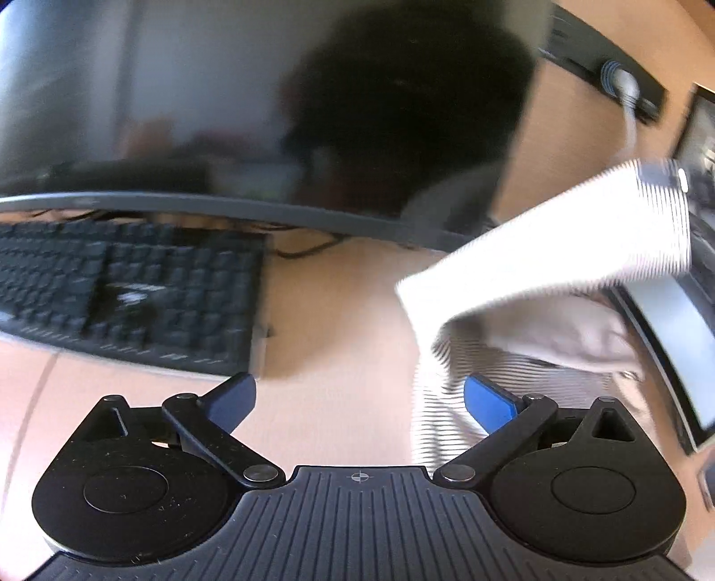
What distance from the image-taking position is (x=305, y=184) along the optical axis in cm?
24.8

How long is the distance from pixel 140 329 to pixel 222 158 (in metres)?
0.15

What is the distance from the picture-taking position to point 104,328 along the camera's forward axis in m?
0.22

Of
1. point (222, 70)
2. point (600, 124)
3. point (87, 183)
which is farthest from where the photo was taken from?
point (600, 124)

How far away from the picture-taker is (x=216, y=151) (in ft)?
0.74

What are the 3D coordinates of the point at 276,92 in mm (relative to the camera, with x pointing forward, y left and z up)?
(202, 54, 144)

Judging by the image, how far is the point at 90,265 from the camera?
0.24m

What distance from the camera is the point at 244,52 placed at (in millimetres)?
181

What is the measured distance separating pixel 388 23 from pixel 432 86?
0.06 m

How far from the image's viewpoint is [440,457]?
22.0cm

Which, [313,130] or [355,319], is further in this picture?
[355,319]

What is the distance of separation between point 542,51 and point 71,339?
437mm

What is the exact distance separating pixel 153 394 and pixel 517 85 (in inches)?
14.19

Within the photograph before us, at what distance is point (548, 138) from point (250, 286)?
44.1 cm

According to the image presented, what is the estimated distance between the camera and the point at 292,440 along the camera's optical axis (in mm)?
223

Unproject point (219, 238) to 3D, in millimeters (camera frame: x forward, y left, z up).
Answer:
(289, 122, 55)

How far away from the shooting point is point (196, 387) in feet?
0.77

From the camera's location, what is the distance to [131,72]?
173 millimetres

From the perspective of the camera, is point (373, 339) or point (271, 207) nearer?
point (271, 207)

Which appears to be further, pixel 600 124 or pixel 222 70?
pixel 600 124

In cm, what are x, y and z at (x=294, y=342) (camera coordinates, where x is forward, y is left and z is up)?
(28.5, 5.0, -3.8)

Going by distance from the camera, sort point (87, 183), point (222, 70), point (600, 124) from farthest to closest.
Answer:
point (600, 124) → point (87, 183) → point (222, 70)

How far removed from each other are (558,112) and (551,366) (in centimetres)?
34.8
